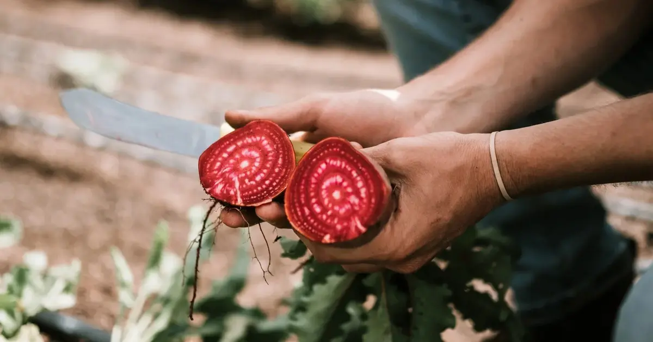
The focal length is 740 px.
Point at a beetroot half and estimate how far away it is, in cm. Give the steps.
Location: (336, 194)
Opposite edges: (285, 207), (388, 182)
Size in the image = √((388 − 285)² + (207 − 182)²) = 106 px
Real size ≈ 8.1 cm
Distance from the camera = focal length × real size ÷ size in the image = 740 × 8.1 ÷ 106 = 56.5 cm
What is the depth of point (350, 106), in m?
0.69
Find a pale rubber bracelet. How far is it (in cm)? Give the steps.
Location: (497, 168)
Opposite edges: (490, 134), (506, 200)
Size in the image = √((506 − 490)² + (200 − 134)²) = 68 px
Real size ≈ 5.2 cm
Distance from the camera = focal length × real size ÷ size in the image = 740 × 5.2 ÷ 68 = 56.6 cm
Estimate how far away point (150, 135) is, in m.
0.66
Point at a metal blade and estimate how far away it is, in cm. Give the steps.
Location: (136, 123)
Opposite edges: (62, 103), (211, 143)
Size in the image = √((211 − 62)² + (143 − 103)²) = 154 px
Real size ≈ 14.0 cm
Distance from the camera = focal length × real size ÷ size in the image = 740 × 14.0 ÷ 154 = 67.3 cm
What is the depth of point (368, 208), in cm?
55.2
